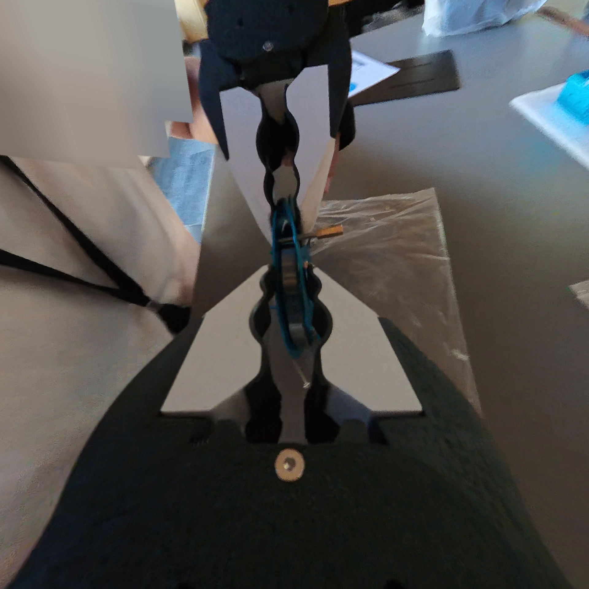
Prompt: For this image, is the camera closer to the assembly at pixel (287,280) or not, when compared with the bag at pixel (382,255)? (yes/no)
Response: yes

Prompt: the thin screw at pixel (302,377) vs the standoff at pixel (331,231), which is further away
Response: Looks like the thin screw.

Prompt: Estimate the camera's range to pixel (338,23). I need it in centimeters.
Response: The depth is 13.9 centimeters.

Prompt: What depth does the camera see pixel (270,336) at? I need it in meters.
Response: The depth is 0.239 meters.

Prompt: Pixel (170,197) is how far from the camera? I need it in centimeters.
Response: Roughly 177.5 centimeters from the viewpoint.

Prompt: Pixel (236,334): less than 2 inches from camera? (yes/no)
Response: no

